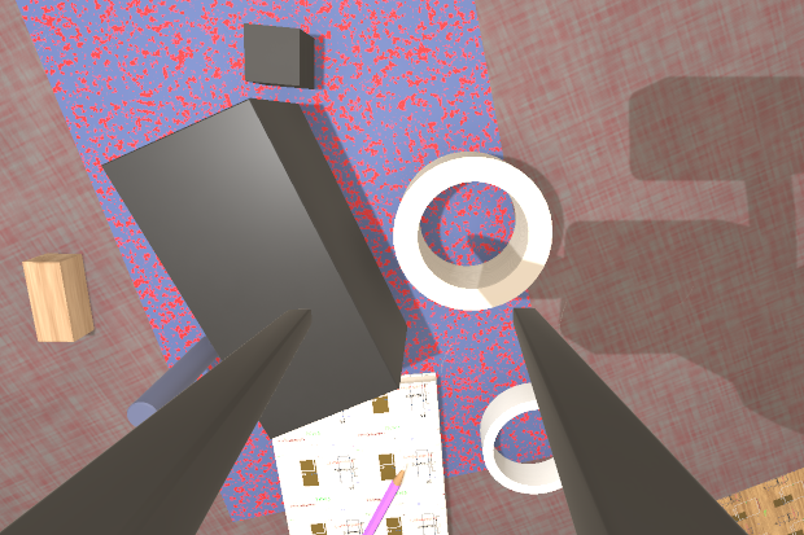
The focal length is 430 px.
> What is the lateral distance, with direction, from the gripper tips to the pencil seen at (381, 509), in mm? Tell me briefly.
Best guess: 44 mm to the left.
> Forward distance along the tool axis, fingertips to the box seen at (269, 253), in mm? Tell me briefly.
112 mm forward.
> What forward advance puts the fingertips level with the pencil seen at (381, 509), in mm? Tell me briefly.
174 mm forward.
